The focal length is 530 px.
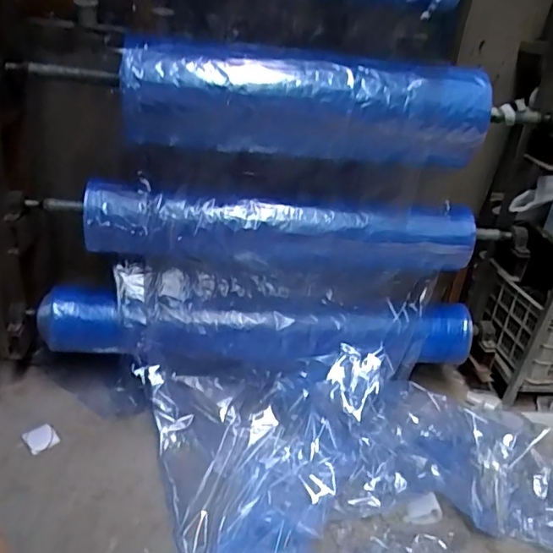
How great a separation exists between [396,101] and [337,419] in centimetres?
99.1

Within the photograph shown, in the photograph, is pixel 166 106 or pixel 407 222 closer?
pixel 166 106

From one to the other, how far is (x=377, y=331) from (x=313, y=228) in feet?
1.477

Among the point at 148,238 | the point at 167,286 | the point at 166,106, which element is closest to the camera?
the point at 166,106

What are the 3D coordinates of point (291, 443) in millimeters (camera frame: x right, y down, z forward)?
(48, 542, 1714)

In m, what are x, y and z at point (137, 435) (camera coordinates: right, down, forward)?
(-0.437, 0.501, 1.659)

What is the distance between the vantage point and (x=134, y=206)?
1.533 m

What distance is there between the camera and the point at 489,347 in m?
1.961

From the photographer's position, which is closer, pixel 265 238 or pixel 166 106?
pixel 166 106

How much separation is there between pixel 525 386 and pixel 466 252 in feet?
2.084

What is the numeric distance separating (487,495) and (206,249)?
112.5cm

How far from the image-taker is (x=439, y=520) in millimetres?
1554

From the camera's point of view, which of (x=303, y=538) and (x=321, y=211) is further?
(x=321, y=211)

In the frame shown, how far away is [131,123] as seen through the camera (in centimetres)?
142.9

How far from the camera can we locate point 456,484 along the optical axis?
157.5 cm

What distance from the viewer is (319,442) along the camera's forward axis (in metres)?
1.686

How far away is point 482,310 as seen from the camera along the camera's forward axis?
7.126ft

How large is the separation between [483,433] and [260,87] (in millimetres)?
1295

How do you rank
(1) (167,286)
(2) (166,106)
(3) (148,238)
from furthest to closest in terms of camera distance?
1. (1) (167,286)
2. (3) (148,238)
3. (2) (166,106)

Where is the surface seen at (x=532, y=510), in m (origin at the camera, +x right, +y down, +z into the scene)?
(0.755, 0.690, 1.559)

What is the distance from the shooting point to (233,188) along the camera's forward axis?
5.158 feet

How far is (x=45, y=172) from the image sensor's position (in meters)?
1.808

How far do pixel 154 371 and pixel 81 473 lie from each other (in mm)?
359
